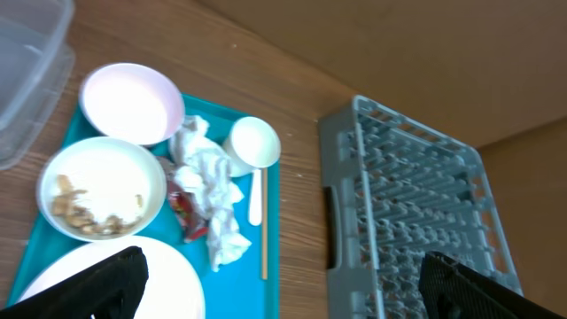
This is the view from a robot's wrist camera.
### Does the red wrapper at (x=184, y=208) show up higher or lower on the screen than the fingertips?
higher

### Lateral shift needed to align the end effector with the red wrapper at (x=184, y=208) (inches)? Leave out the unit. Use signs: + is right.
-5.2

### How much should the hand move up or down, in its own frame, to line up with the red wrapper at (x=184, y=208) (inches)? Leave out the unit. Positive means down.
6.1

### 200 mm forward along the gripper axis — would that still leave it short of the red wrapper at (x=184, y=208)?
yes

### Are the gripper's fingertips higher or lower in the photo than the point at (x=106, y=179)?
lower

